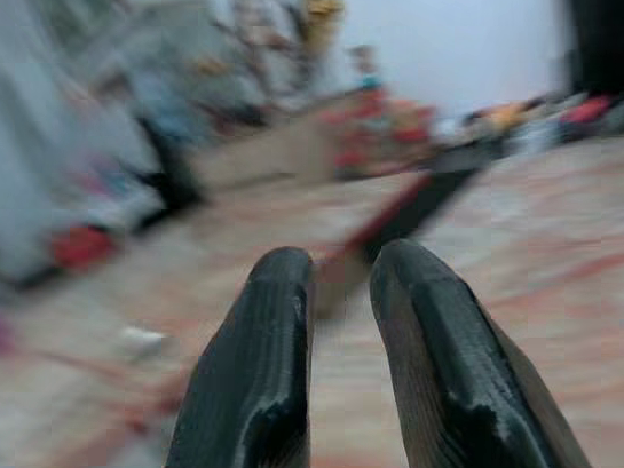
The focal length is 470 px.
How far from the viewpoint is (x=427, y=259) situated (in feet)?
0.285

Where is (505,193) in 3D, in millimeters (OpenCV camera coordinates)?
(336, -69, 812)

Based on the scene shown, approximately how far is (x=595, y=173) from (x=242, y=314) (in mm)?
892

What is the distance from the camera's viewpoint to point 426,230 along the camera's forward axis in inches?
28.84

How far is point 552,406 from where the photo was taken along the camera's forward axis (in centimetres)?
6.1

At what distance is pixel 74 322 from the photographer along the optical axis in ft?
2.664

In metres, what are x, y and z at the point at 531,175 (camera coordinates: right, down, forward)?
(0.401, -0.106, 0.853)

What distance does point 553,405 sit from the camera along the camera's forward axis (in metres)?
0.061

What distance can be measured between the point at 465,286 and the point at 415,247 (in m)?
0.019

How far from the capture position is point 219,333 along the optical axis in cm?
7.1

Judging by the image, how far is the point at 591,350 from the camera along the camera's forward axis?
349 millimetres

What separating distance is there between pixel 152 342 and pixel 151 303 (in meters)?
0.178

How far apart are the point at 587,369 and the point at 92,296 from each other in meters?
0.829

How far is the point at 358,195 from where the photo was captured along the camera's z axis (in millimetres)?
1022

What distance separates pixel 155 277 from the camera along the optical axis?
889 millimetres

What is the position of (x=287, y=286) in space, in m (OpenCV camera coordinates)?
(-0.004, 0.009, 0.077)
